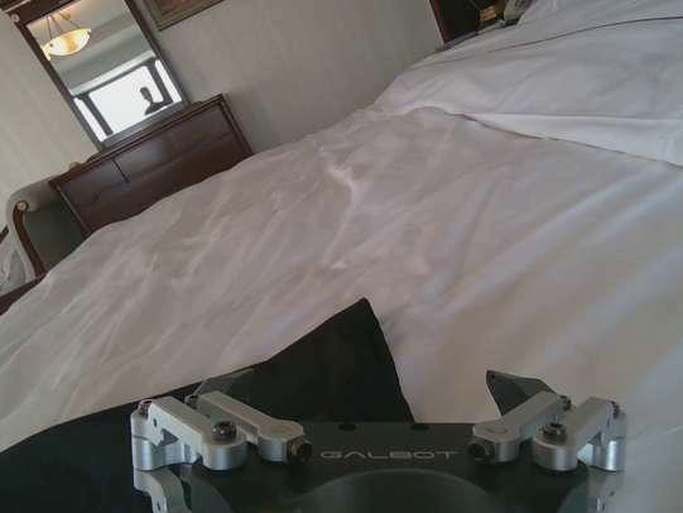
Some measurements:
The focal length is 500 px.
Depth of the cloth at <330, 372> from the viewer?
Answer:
In this image, the depth of the cloth at <330, 372> is roughly 359 mm.
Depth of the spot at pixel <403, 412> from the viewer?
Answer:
In this image, the depth of the spot at pixel <403, 412> is roughly 308 mm.
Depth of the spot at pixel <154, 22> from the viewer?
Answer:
In this image, the depth of the spot at pixel <154, 22> is roughly 3215 mm.
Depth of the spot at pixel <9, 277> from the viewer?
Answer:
In this image, the depth of the spot at pixel <9, 277> is roughly 2896 mm.
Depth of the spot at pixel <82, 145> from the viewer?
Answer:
In this image, the depth of the spot at pixel <82, 145> is roughly 3364 mm.
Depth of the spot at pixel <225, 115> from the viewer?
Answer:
In this image, the depth of the spot at pixel <225, 115> is roughly 3007 mm.
